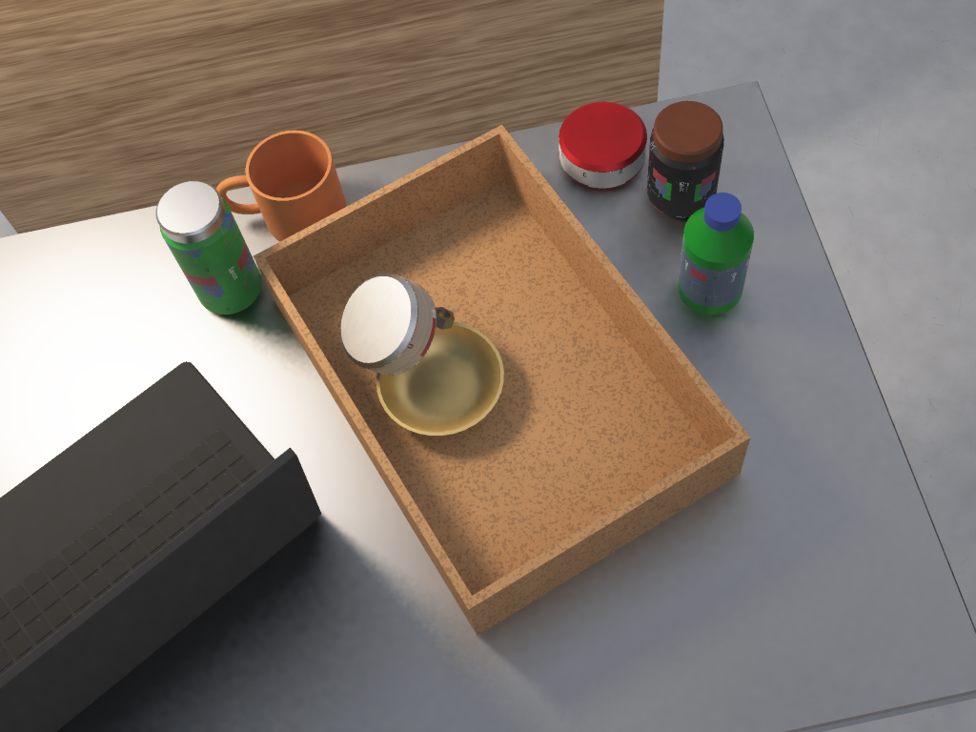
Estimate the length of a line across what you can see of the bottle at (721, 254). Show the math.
Actual size ≈ 5.7 cm
Edge pixels: (681, 246), (748, 260)
Size in pixels = √((748 - 681)² + (260 - 246)²) = 68 px
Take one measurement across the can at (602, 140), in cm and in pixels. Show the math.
Actual size ≈ 8.7 cm
Edge pixels: (602, 102), (602, 188)
Size in pixels = 188 - 102 = 86 px
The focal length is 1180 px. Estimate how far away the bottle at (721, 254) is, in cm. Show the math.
Depth = focal length · actual size / size in pixels = 1180 · 5.7 / 68 = 98.9 cm
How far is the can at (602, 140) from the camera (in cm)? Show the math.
Depth = focal length · actual size / size in pixels = 1180 · 8.7 / 86 = 119.4 cm
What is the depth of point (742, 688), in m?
0.919
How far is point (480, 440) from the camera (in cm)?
103.1
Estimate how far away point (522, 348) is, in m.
1.070
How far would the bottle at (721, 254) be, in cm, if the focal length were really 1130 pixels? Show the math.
Depth = focal length · actual size / size in pixels = 1130 · 5.7 / 68 = 94.7 cm
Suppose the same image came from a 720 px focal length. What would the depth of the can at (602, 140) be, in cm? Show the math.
Depth = focal length · actual size / size in pixels = 720 · 8.7 / 86 = 72.8 cm
